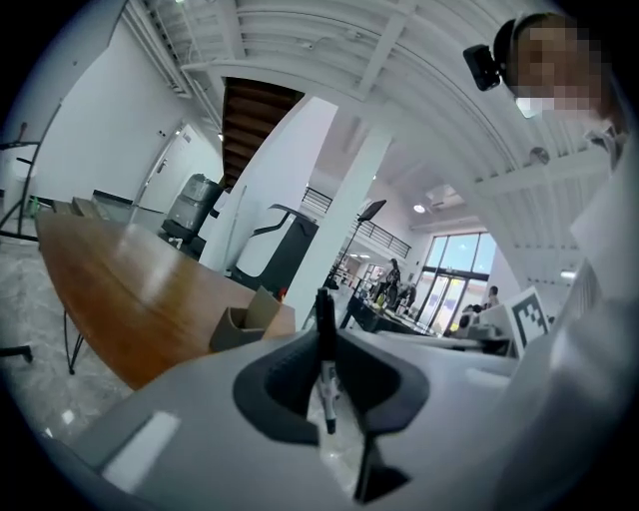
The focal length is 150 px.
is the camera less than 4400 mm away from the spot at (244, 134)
Yes.
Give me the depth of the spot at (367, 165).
115.6 cm.
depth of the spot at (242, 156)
239.3 cm.
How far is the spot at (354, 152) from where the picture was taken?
497.6 cm.
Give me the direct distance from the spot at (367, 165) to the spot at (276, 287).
143.1 cm.
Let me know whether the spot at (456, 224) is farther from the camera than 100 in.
Yes.
